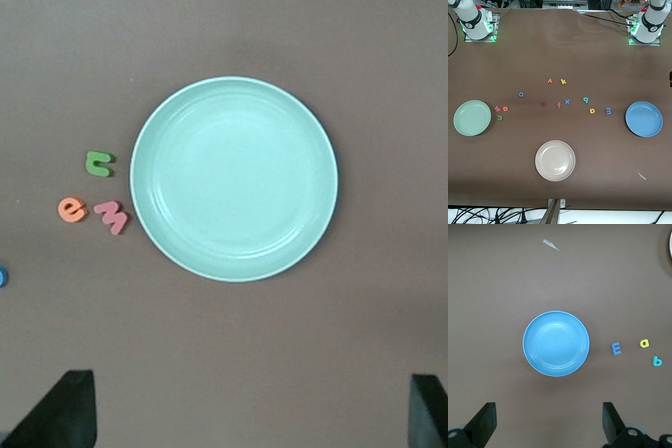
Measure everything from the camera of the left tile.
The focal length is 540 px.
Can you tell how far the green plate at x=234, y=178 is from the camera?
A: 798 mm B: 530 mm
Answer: B
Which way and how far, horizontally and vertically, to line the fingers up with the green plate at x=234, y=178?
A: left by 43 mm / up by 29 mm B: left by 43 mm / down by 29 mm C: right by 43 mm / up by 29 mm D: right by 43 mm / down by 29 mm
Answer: A
